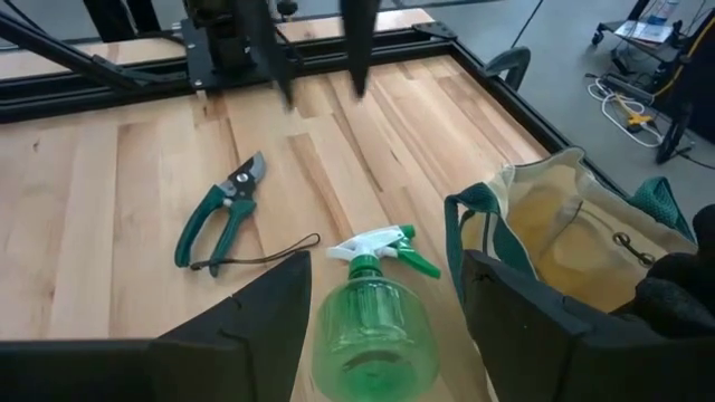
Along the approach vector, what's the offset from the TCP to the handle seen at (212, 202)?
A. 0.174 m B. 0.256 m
B. 0.256 m
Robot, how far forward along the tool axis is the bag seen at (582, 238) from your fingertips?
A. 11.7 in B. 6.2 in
B. 6.2 in
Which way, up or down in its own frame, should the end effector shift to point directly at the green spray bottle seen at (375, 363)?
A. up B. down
B. down
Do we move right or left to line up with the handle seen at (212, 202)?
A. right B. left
B. left
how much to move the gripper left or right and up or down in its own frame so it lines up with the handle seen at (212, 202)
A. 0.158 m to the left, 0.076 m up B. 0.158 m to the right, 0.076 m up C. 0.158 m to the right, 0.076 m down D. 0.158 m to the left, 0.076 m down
D. 0.158 m to the left, 0.076 m down
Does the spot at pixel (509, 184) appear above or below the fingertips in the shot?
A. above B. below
A. above
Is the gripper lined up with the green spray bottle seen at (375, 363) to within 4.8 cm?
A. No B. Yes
A. No
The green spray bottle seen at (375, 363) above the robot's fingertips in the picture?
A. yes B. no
B. no
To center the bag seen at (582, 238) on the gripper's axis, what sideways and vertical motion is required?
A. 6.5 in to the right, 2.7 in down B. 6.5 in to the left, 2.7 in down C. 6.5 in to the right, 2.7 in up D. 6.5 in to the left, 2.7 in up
A. 6.5 in to the right, 2.7 in down
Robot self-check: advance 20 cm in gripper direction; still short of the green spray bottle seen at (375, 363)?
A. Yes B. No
B. No
